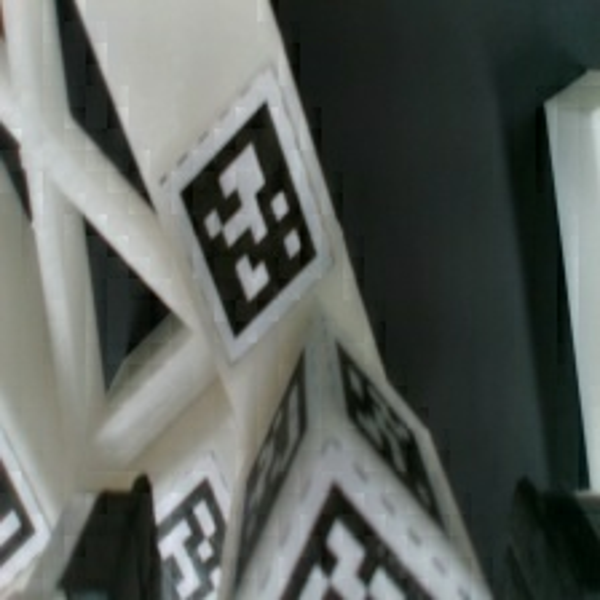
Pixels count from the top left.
which nearer the surface at (274, 282) vs the surface at (250, 561): surface at (250, 561)
which nearer the surface at (33, 330) vs the surface at (563, 397): surface at (33, 330)
which nearer the surface at (231, 46) vs the surface at (41, 293): surface at (231, 46)
viewer distance to the surface at (1, 277) (centimetres): 10
distance from the surface at (563, 397) to the surface at (33, 330) (centimetres): 22
the surface at (41, 293) → the surface at (274, 282) length (centimetres): 6
